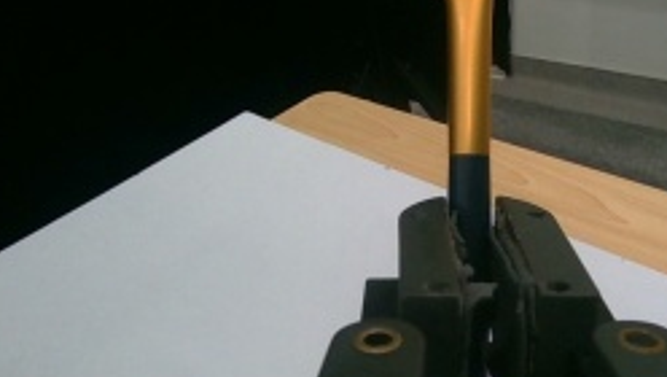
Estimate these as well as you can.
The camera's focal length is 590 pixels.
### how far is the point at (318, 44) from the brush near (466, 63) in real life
1274 millimetres.

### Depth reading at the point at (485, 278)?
92 millimetres.

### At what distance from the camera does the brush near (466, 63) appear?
93 millimetres.

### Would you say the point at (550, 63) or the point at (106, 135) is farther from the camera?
The point at (550, 63).

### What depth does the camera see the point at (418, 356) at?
67 millimetres.

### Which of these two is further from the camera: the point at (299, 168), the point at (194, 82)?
The point at (194, 82).

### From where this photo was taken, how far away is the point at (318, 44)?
1331 millimetres.

